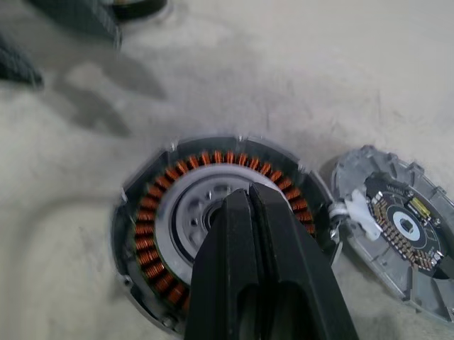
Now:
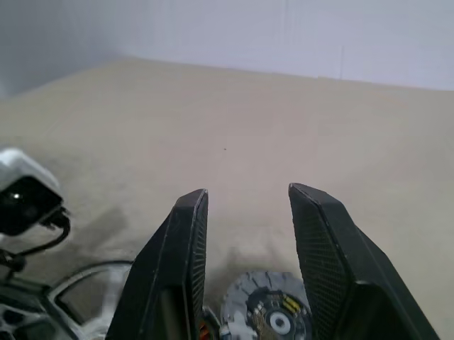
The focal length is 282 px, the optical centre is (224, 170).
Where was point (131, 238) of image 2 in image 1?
[188, 66]
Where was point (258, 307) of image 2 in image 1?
[376, 196]
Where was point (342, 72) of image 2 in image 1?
out of view
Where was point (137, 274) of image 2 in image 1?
on the gripper
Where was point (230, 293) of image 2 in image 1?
[344, 164]
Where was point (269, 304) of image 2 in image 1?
[390, 197]
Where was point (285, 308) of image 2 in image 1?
[411, 209]
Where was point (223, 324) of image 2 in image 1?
[337, 200]
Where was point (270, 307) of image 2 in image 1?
[392, 202]
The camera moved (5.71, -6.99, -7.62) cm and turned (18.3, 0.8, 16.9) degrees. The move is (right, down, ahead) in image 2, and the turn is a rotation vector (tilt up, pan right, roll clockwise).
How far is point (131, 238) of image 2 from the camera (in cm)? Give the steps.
Match in image 1: (188, 66)
Lens distortion: small
With the camera's turn undone = (188, 66) rotated by (-18.3, -0.8, -16.9) degrees = (172, 174)
Parallax in y = 174 − 238 = -64 px
Pixels from centre = 174 − 170 = 4 px
Depth = (focal length × move down − pixels from centre × move ahead) / parallax = (282 × (-6.99) − 4 × (-7.62)) / (-64) = (-1971.18 − (-30.48)) / (-64) = -1940.7 / (-64) = 30.3 cm
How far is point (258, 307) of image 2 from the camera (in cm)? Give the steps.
Match in image 1: (376, 196)
Lens distortion: small
With the camera's turn undone = (376, 196) rotated by (-18.3, -0.8, -16.9) degrees = (394, 242)
Parallax in x = 394 − 258 = 136 px
Pixels from centre = 394 − 224 = 170 px
Depth = (focal length × move right − pixels from centre × move ahead) / parallax = (282 × 5.71 − 170 × (-7.62)) / 136 = (1610.22 − (-1295.4)) / 136 = 2905.62 / 136 = 21.4 cm
